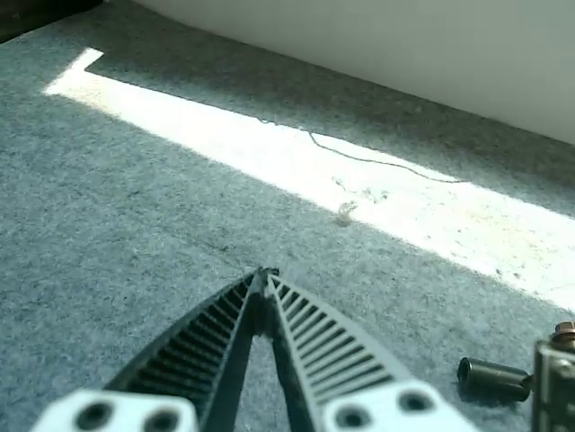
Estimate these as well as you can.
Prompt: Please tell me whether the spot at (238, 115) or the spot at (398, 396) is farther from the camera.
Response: The spot at (238, 115).

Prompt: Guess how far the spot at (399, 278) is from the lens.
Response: 28.7 cm.

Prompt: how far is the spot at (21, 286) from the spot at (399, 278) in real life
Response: 24.8 cm.

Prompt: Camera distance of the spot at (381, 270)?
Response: 29.0 cm.

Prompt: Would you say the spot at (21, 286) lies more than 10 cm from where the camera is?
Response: Yes.

